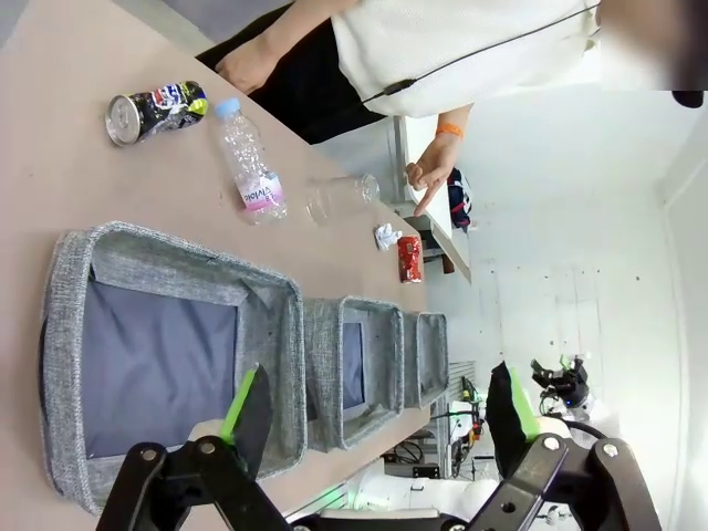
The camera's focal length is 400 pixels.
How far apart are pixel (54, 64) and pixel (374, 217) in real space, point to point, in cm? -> 75.2cm
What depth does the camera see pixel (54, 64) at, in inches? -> 10.2in
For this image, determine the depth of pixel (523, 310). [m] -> 3.426m
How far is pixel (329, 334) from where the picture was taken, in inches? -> 20.8in
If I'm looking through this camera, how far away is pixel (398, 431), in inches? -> 36.4in
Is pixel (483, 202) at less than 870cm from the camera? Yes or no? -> yes
